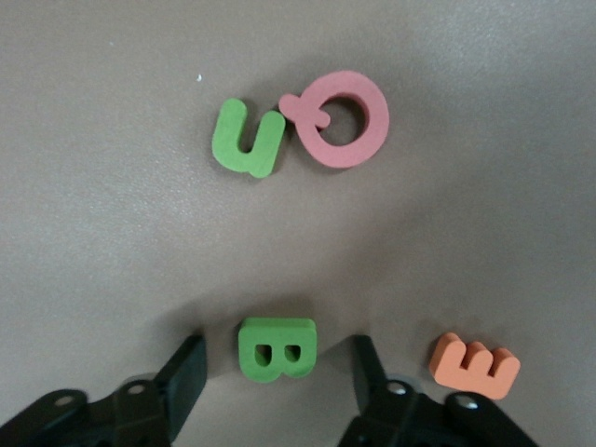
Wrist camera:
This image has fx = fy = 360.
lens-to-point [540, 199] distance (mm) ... 139
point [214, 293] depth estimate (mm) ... 147
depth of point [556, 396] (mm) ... 156
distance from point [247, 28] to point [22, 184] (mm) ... 104
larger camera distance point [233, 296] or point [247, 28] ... point [233, 296]
